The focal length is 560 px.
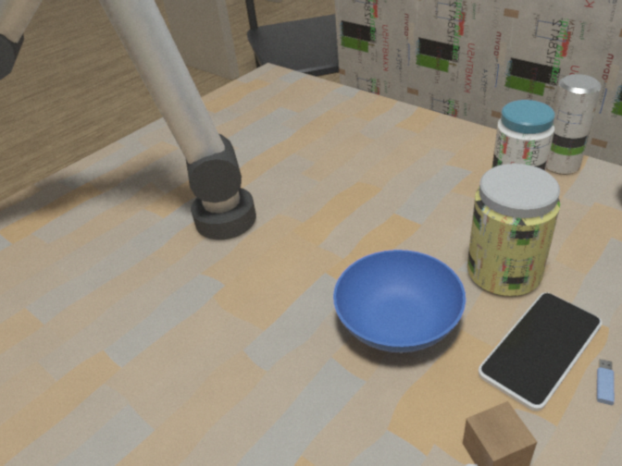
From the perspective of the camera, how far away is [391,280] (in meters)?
0.640

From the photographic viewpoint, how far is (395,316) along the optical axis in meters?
0.611

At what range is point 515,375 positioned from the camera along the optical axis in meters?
0.533

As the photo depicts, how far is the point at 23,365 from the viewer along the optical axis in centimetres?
61.9

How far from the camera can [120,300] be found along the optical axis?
68.0 centimetres

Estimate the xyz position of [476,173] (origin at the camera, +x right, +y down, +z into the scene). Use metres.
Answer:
(0.245, -0.089, 0.811)

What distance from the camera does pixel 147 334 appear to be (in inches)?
25.00

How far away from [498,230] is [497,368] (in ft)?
0.457

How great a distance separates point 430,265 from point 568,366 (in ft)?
0.577

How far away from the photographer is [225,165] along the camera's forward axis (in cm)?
68.4

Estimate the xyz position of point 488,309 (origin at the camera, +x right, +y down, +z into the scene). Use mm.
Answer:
(198, 85, 611)

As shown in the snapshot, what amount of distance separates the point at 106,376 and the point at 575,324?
1.623 feet

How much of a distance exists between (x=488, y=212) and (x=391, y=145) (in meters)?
0.349

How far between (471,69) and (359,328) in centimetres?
76.6

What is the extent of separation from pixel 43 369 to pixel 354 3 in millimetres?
1002

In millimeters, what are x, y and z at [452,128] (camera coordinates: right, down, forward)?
(236, -175, 916)

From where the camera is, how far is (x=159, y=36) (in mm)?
590

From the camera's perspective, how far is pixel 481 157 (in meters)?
0.841
